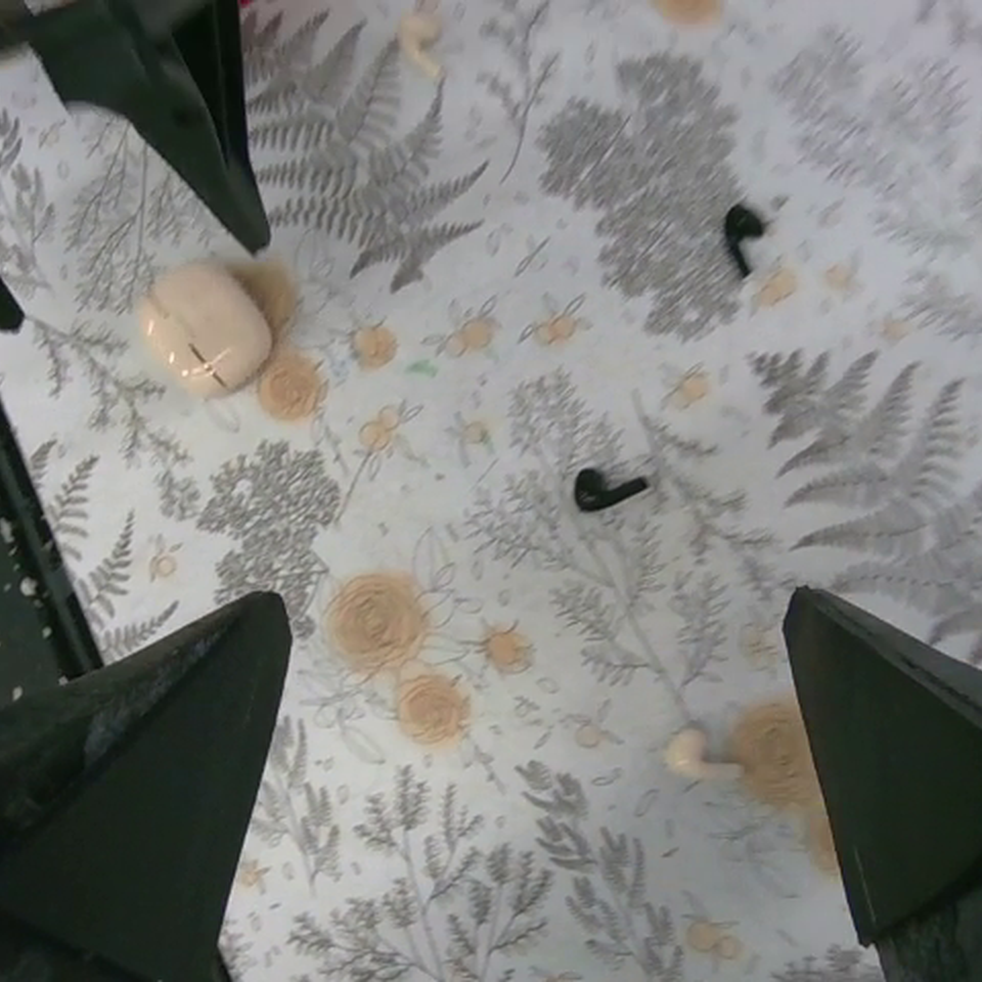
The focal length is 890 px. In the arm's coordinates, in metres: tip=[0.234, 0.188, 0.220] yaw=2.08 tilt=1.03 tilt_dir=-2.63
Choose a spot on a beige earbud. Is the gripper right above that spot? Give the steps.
Beige earbud: pixel (686, 751)
Spot straight below the gripper: (540, 625)
Offset right in the image ≈ 0.057 m
Offset up in the image ≈ -0.049 m
Image right, in the arm's axes = (cos(yaw), sin(yaw)) = (cos(2.08), sin(2.08)) = (-0.487, 0.873)
Image up, in the arm's axes = (-sin(yaw), cos(yaw)) = (-0.873, -0.487)
Move = offset right × image right + offset up × image up = 0.057 × (-0.487, 0.873) + (-0.049) × (-0.873, -0.487) = (0.015, 0.074) m
Target = tip + move = (0.234, 0.188) + (0.015, 0.074) = (0.249, 0.262) m
Length of the move = √(0.015² + 0.074²) = 0.076 m
Lined up (within 0.02 m)? 0.076 ≥ 0.02, so no
